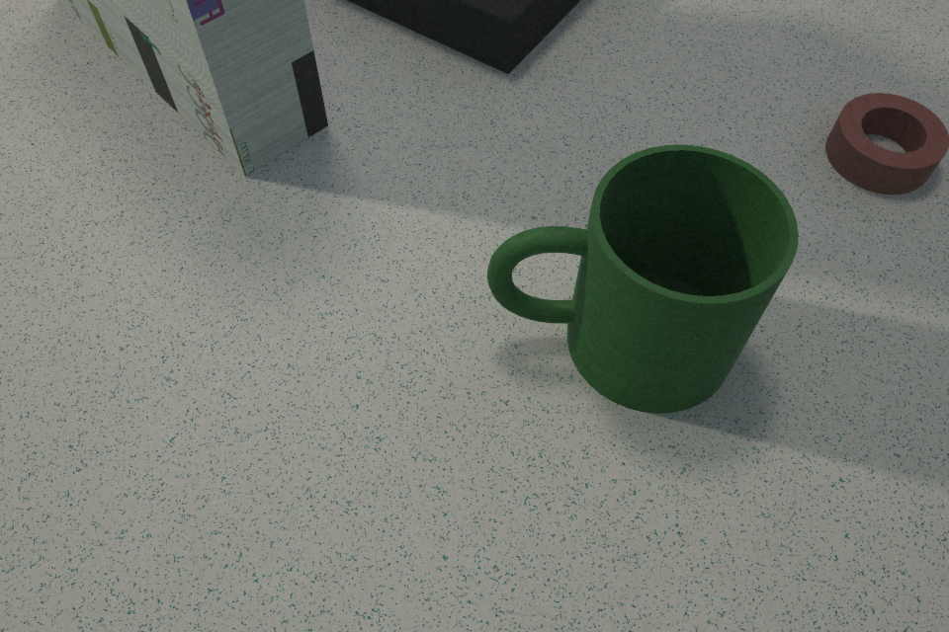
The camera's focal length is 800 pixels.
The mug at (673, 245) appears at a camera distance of 35.4cm.
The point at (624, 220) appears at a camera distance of 33.6cm.
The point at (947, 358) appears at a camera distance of 35.5cm.
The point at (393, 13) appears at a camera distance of 47.0cm.
